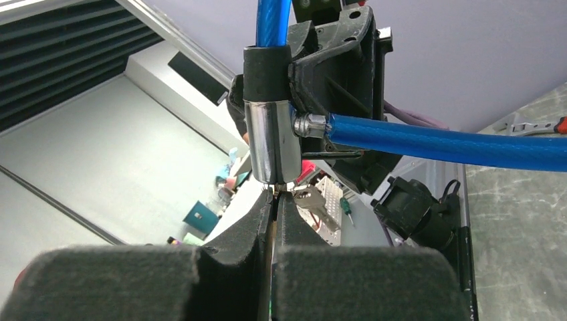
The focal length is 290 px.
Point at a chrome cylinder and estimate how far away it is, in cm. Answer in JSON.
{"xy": [274, 140], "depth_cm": 12.5}
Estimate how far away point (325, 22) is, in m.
0.24
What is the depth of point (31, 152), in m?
2.62
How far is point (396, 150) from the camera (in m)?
0.11
